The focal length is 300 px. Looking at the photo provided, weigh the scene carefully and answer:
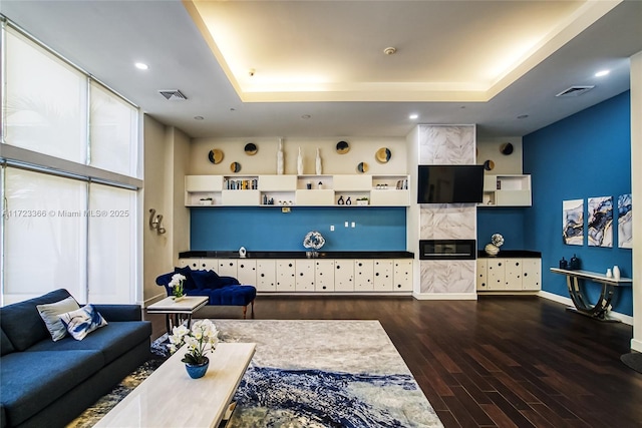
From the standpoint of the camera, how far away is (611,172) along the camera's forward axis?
469 centimetres

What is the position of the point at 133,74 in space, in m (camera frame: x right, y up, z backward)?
(-2.39, 1.78, -3.83)

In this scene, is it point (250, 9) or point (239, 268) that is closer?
point (250, 9)

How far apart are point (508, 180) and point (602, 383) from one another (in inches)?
187

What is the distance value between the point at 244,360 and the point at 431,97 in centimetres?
448

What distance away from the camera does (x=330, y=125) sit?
5.86m

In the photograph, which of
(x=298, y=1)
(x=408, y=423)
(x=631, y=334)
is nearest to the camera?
(x=408, y=423)

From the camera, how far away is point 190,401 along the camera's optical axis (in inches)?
69.2

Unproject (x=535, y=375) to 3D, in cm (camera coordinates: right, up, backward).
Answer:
(208, -157, -291)

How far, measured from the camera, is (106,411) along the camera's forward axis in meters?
2.29

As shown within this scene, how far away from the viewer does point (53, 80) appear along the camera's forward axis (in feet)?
11.5

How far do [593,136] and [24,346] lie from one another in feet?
25.5

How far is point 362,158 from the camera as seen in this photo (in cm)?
665

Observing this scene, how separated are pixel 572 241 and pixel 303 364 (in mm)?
5285

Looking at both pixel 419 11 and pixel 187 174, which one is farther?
pixel 187 174

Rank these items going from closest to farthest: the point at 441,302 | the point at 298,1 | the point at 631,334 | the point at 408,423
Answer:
the point at 408,423
the point at 298,1
the point at 631,334
the point at 441,302

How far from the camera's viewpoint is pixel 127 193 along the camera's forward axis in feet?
16.3

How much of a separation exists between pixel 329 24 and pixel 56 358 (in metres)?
4.00

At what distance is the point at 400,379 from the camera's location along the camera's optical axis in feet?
9.04

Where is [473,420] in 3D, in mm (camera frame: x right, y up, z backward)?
(1128, -1524, -2215)

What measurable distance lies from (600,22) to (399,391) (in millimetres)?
3940

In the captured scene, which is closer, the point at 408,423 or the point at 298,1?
the point at 408,423

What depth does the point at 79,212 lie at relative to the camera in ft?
13.1
